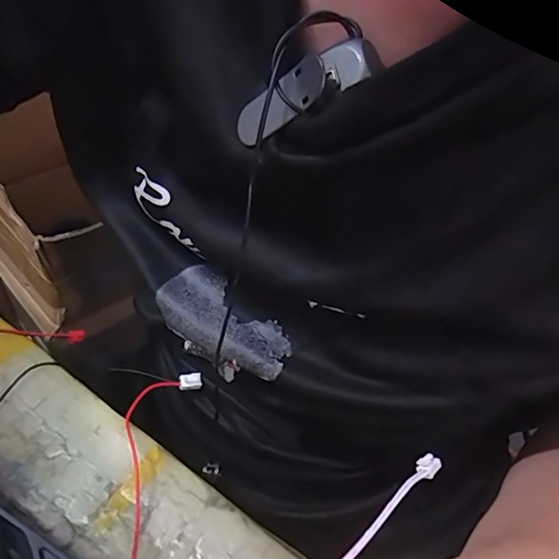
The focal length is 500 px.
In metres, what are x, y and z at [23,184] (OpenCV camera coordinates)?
(-0.473, -0.176, 0.930)

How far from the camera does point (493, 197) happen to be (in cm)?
19.3

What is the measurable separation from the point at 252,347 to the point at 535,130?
167 millimetres

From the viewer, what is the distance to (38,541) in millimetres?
167

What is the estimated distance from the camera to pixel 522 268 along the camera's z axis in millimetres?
201

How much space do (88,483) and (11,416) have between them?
0.205ft

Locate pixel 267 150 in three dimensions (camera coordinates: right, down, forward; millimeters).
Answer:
(-4, -47, 185)

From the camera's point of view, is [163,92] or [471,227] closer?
[471,227]

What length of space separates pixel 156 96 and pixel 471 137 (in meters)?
0.144

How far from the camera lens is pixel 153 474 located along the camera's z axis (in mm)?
263

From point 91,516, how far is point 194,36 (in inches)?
8.88

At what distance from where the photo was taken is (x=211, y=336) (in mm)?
274

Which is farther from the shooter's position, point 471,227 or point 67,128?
point 67,128

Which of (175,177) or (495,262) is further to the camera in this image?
(175,177)

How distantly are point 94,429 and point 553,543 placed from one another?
222mm

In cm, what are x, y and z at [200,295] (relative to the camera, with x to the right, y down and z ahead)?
(-4.5, 0.9, 28.8)

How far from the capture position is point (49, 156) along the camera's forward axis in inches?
38.29

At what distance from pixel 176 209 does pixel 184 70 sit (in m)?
0.069

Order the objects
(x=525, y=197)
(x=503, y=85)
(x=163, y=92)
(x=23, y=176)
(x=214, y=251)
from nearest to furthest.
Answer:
(x=503, y=85) → (x=525, y=197) → (x=163, y=92) → (x=214, y=251) → (x=23, y=176)

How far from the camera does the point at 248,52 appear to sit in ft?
0.625

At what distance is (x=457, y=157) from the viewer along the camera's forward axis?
0.185 m

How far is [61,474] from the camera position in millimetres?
257

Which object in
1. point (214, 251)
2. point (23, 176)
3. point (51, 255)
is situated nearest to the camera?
point (214, 251)
